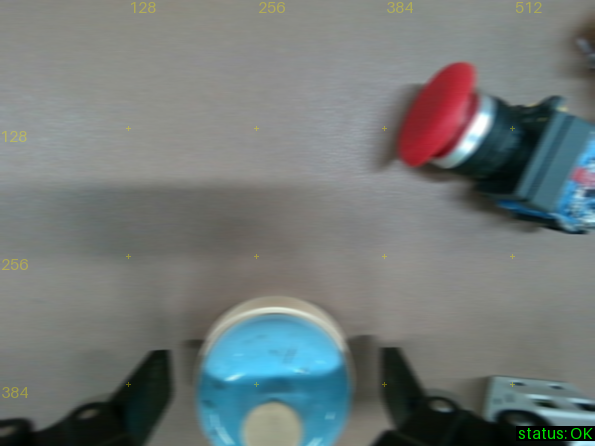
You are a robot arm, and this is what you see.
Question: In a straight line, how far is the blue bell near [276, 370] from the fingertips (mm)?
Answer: 42 millimetres.

